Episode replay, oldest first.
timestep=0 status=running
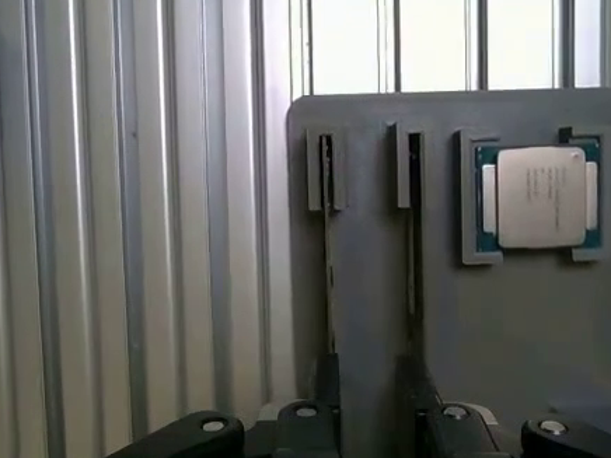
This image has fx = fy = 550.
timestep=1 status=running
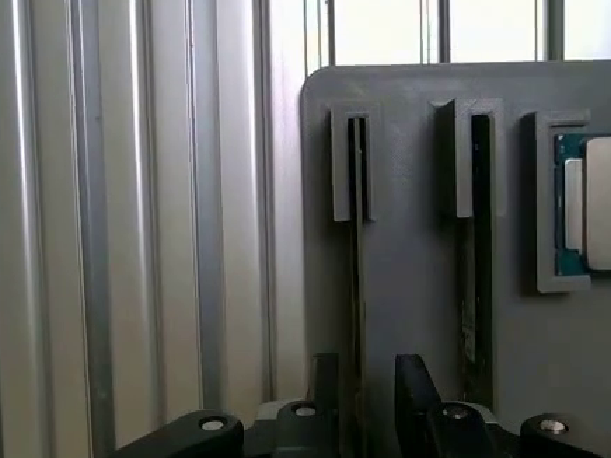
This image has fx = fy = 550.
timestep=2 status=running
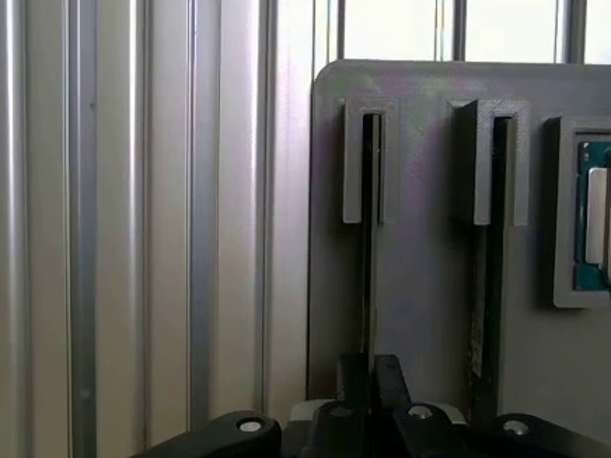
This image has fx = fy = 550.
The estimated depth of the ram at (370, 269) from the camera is 170mm.
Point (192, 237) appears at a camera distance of 185mm.
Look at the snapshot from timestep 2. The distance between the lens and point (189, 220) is 184mm.
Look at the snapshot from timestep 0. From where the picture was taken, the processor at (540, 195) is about 228mm away.
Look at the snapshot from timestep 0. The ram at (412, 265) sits 238mm from the camera.
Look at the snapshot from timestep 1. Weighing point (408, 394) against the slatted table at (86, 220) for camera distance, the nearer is point (408, 394).
